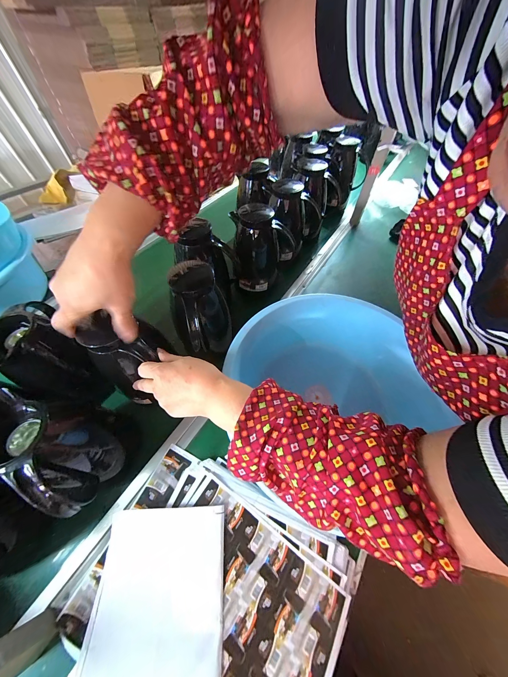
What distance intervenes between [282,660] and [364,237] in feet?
3.23

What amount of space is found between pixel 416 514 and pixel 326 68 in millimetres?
370

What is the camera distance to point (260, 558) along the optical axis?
31.7 centimetres

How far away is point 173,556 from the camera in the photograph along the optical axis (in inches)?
12.64

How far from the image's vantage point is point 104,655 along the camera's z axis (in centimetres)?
26.3

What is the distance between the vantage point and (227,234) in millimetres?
772

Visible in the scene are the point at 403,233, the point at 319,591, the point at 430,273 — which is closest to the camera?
the point at 430,273

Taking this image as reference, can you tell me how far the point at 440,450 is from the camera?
0.577 ft

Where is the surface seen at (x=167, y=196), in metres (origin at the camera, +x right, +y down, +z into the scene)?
(-0.081, -0.133, 0.205)

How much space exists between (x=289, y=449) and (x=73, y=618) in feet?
1.32

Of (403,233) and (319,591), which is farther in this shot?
(319,591)

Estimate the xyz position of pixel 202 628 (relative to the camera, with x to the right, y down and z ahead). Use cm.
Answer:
(-6.7, 38.0, 28.6)

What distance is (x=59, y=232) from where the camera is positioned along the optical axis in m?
0.62

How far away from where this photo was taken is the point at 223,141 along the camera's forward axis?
208 millimetres

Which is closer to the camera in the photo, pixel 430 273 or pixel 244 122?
pixel 244 122

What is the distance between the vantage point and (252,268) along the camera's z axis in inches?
22.93

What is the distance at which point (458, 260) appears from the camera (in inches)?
8.24

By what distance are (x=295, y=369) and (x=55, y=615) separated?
520 mm

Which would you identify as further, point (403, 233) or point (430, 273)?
point (403, 233)

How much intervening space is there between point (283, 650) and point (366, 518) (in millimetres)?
274

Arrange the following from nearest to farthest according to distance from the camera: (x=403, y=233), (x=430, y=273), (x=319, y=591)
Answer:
(x=430, y=273)
(x=403, y=233)
(x=319, y=591)

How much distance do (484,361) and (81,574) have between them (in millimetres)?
581

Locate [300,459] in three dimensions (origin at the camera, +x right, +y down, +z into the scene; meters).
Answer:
(0.044, 0.114, 0.206)
